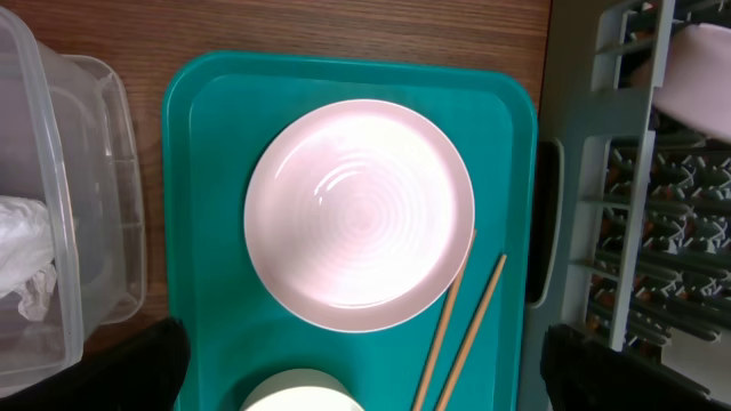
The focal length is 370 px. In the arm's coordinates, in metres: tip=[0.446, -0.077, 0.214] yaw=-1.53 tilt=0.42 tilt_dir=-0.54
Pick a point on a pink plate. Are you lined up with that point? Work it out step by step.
Pink plate: pixel (359, 209)
Where the gripper would land: (303, 220)
Gap right in the picture: about 0.046 m
Gap up in the picture: about 0.009 m
Picture right, in the arm's axes = (cos(yaw), sin(yaw)) = (cos(-1.53), sin(-1.53)) = (0.041, -0.999)
Picture up, in the arm's axes = (-sin(yaw), cos(yaw)) = (0.999, 0.041)
Move = gap right * picture right + gap up * picture up = 0.046 * (0.041, -0.999) + 0.009 * (0.999, 0.041) = (0.011, -0.046) m
Goal = tip + move = (0.446, -0.077) + (0.011, -0.046) = (0.457, -0.123) m
Distance to move = sqrt(0.011^2 + (-0.046)^2) = 0.047 m
Lined up (within 0.02 m)? 0.047 >= 0.02, so no
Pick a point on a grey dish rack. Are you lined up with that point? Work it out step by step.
Grey dish rack: pixel (597, 112)
Where the gripper would land: (303, 220)
Gap right in the picture: about 0.222 m
Gap up in the picture: about 0.088 m
Picture right, in the arm's axes = (cos(yaw), sin(yaw)) = (cos(-1.53), sin(-1.53)) = (0.041, -0.999)
Picture up, in the arm's axes = (-sin(yaw), cos(yaw)) = (0.999, 0.041)
Move = gap right * picture right + gap up * picture up = 0.222 * (0.041, -0.999) + 0.088 * (0.999, 0.041) = (0.097, -0.218) m
Goal = tip + move = (0.446, -0.077) + (0.097, -0.218) = (0.543, -0.295) m
Distance to move = sqrt(0.097^2 + (-0.218)^2) = 0.239 m
Lined up (within 0.02 m)? 0.239 >= 0.02, so no
